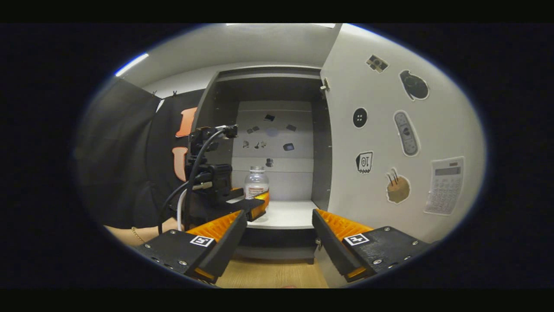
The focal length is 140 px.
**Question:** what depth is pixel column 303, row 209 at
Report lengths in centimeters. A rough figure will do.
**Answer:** 49 cm.

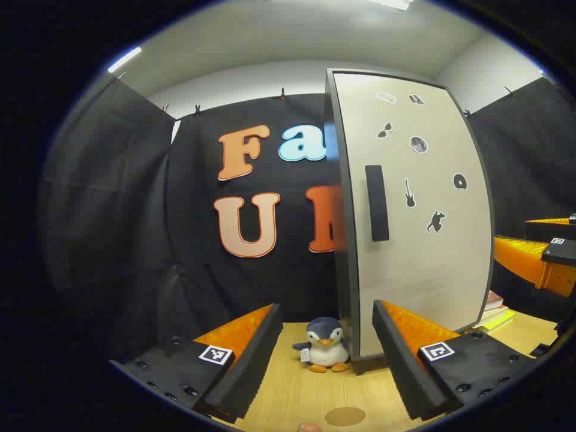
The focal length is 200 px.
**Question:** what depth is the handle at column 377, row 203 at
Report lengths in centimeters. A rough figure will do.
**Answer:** 32 cm.

